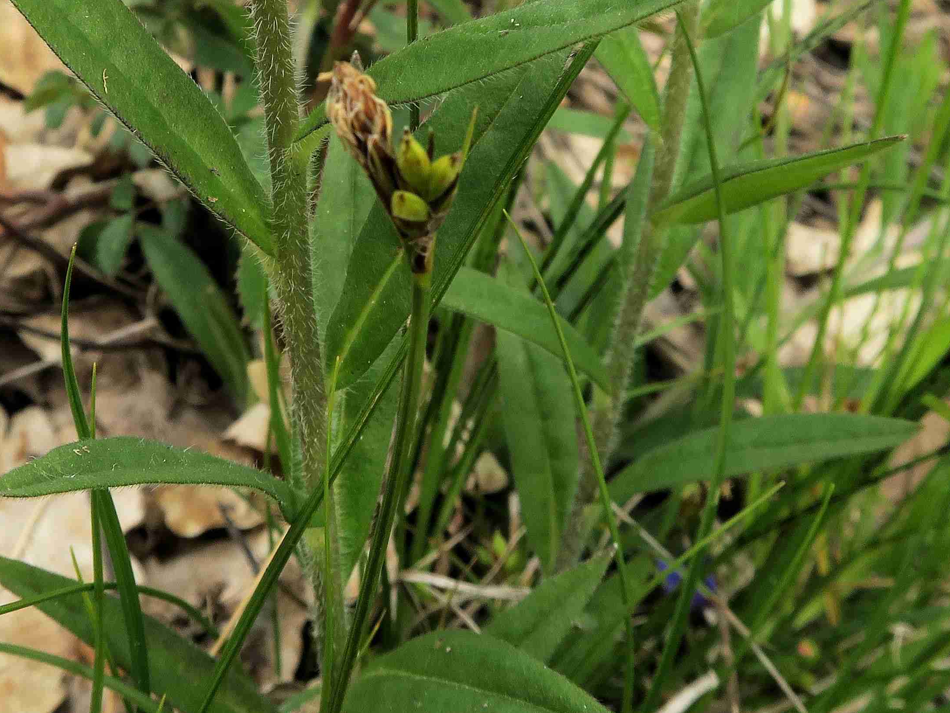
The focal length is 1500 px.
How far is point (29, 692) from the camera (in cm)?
21.7
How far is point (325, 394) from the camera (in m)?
0.163
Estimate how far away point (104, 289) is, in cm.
27.1
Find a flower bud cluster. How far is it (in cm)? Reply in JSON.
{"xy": [392, 160], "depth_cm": 12.5}
